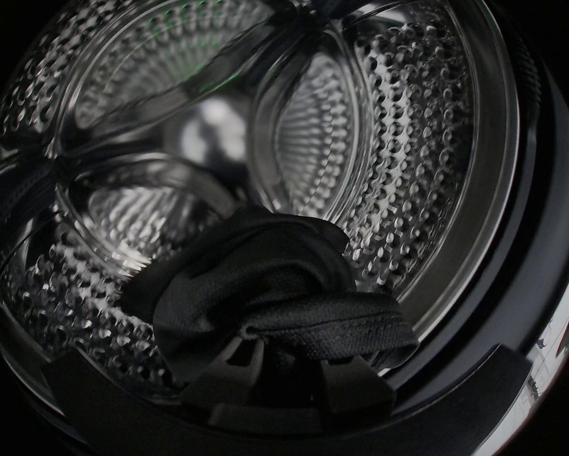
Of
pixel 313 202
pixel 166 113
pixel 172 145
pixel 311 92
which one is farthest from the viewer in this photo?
pixel 313 202

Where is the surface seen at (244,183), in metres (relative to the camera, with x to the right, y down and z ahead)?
(-0.048, -0.055, 0.181)

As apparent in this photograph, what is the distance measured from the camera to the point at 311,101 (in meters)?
0.172

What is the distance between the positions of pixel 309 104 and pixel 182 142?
0.545ft

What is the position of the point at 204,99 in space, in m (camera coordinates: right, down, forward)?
(-0.079, -0.127, 0.115)

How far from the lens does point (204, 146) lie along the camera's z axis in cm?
14.5

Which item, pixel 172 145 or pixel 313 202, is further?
pixel 313 202

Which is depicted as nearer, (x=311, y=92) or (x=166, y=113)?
(x=166, y=113)

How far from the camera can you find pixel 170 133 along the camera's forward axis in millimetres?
122

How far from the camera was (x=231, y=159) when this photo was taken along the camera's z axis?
6.40 inches

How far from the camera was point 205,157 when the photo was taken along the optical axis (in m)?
0.151

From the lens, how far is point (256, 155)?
6.64 inches

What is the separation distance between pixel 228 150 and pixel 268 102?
0.230ft

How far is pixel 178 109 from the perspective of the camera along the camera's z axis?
11.1cm

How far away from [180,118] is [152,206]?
0.362 feet

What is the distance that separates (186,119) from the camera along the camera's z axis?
120mm

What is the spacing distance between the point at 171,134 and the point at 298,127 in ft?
0.501
